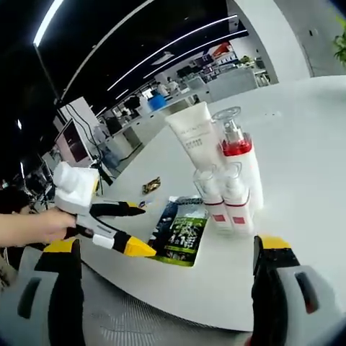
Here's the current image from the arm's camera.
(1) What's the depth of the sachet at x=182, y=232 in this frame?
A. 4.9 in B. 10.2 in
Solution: B
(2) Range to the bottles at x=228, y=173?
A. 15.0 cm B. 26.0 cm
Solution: A
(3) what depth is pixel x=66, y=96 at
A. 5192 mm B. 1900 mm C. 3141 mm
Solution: C
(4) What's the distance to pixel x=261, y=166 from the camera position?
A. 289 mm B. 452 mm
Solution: A
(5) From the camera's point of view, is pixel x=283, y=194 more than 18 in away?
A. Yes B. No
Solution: B
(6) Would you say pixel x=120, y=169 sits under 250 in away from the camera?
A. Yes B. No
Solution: A
